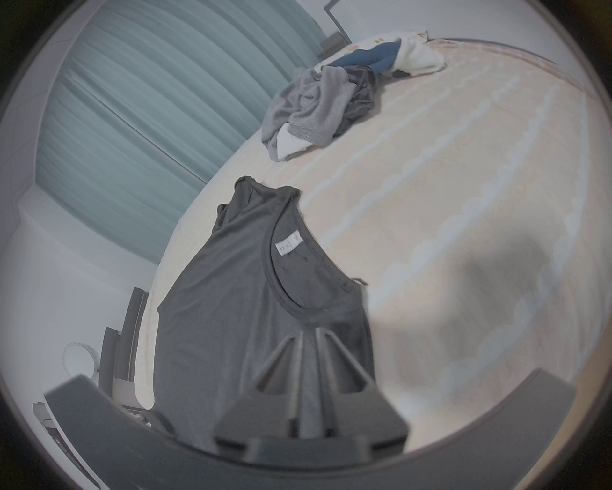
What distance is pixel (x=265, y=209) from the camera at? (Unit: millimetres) It's 257 mm away.
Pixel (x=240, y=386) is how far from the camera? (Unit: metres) I'd estimate 0.139 m.
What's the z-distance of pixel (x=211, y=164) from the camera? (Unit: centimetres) 133.0 cm from the camera.
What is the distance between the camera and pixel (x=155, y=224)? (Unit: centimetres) 155.5 cm.
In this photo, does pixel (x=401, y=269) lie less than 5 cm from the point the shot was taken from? No
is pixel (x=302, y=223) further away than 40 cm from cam No
